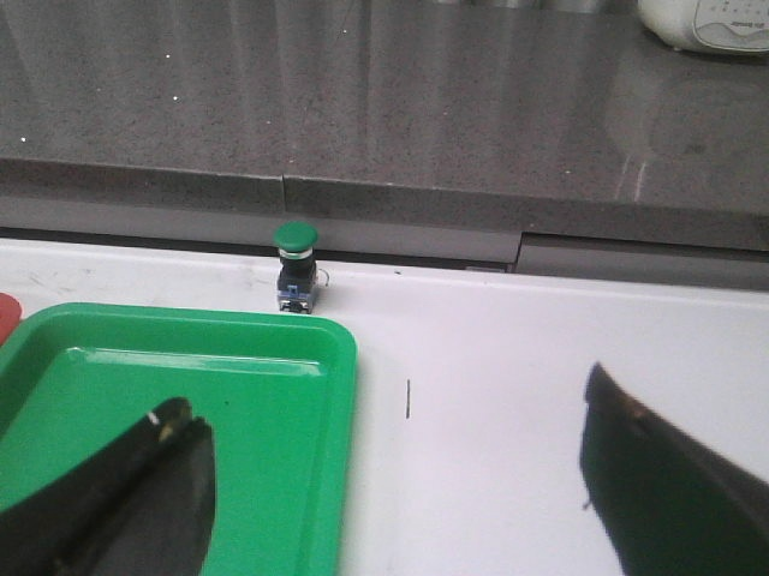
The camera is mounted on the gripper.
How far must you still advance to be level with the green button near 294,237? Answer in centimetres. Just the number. 38
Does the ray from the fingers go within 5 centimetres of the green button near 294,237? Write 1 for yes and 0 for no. 0
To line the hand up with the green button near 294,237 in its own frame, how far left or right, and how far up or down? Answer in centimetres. 8 to the left / 7 down
